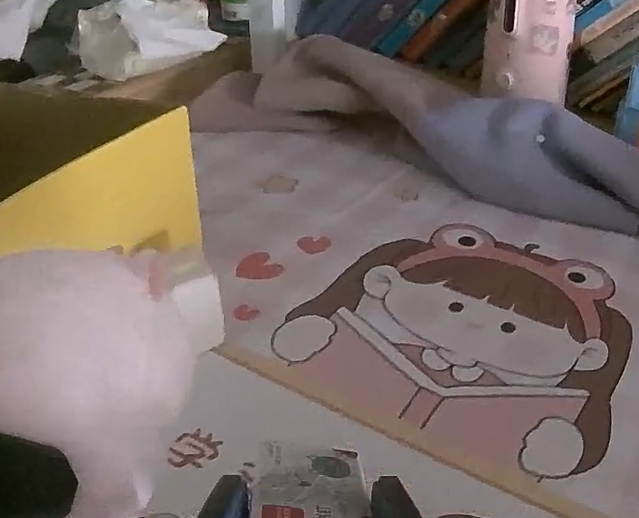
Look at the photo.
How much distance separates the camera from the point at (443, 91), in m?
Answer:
Roughly 0.576 m.
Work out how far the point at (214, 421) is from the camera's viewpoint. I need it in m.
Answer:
Roughly 0.340 m.
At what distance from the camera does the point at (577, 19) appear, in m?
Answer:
Roughly 0.590 m.
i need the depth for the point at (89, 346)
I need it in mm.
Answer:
Roughly 144 mm.
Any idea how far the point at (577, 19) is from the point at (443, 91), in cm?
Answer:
Roughly 17.0 cm.
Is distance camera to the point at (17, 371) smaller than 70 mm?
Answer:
Nope.
